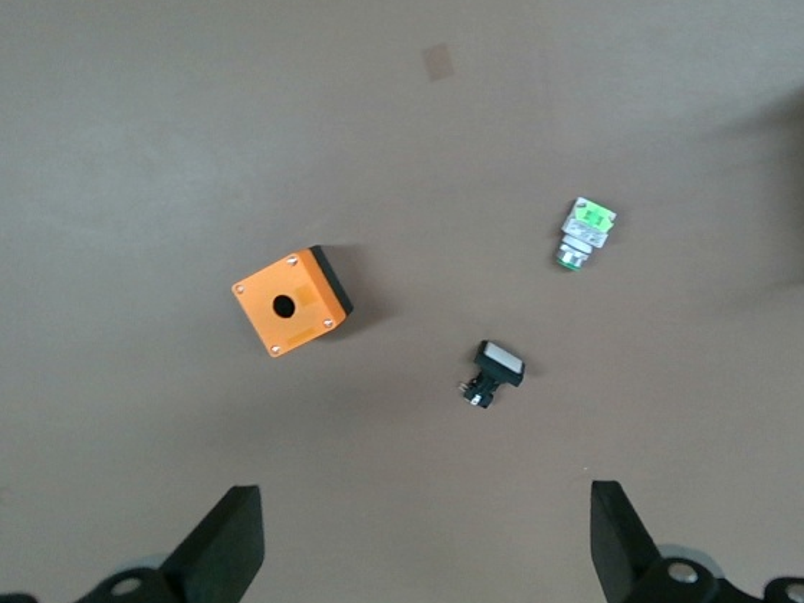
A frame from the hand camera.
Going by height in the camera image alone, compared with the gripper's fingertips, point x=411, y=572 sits lower.
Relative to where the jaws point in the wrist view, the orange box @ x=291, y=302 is 15mm up.
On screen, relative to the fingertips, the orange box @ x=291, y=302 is higher.
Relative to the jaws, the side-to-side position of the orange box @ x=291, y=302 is 151mm to the left.
